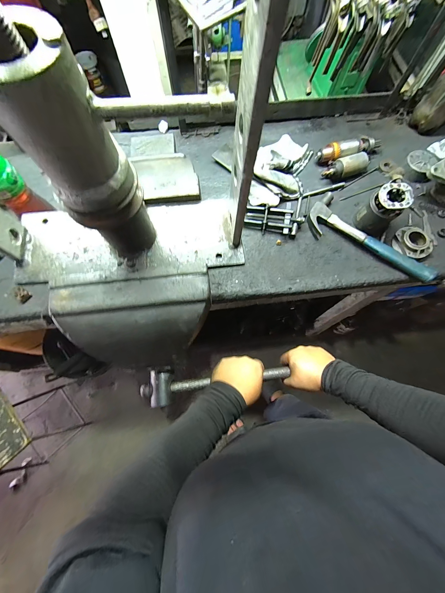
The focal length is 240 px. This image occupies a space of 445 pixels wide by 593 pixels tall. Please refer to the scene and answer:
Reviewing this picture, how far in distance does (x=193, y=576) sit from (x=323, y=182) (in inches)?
31.98

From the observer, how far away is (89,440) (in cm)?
121.2

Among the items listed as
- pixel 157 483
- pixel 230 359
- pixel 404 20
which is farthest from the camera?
pixel 404 20

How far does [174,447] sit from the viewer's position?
0.293 meters

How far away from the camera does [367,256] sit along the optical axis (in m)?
0.613

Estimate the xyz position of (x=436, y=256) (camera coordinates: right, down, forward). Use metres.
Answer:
(0.542, -0.102, 0.595)

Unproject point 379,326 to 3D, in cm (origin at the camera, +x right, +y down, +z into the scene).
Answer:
(94.8, 18.0, 141.8)

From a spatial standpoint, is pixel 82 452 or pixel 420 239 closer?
pixel 420 239

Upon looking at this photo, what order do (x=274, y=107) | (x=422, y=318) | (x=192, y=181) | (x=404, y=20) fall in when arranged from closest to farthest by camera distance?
(x=192, y=181), (x=404, y=20), (x=274, y=107), (x=422, y=318)

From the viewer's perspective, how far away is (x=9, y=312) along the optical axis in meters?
0.574

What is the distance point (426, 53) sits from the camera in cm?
62.9

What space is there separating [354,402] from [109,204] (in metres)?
0.421

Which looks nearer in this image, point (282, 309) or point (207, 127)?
point (207, 127)

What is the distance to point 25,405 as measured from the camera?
1260 mm

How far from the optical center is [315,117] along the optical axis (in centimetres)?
77.3

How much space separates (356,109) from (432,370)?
57.48 inches

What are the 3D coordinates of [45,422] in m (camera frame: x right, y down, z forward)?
(-0.924, 0.659, 1.227)

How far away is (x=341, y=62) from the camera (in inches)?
22.21

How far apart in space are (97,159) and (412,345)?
5.779 ft

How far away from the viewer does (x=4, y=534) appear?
42.63 inches

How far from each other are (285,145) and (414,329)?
4.146 ft

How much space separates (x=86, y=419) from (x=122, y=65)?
4.859 ft

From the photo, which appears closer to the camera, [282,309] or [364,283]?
[364,283]
